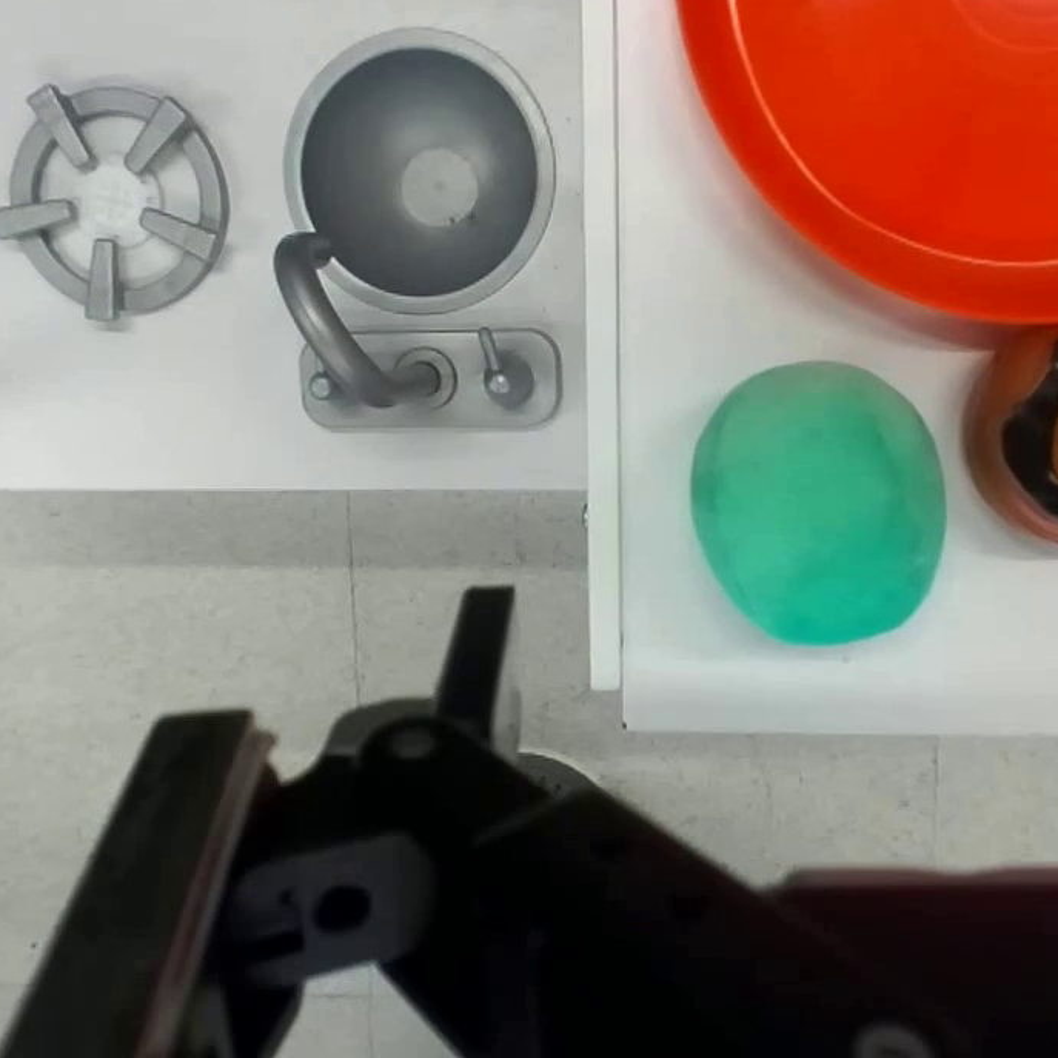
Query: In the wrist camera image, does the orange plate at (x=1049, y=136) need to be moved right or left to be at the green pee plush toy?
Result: left
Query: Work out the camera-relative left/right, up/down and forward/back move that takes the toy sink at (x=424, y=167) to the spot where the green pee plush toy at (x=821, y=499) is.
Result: right: 169 millimetres, then down: 208 millimetres, then back: 445 millimetres
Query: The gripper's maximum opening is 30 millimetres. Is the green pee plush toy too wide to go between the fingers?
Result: yes
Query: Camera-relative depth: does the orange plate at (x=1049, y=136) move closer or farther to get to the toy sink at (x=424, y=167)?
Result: farther
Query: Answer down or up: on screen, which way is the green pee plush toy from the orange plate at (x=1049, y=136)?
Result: down
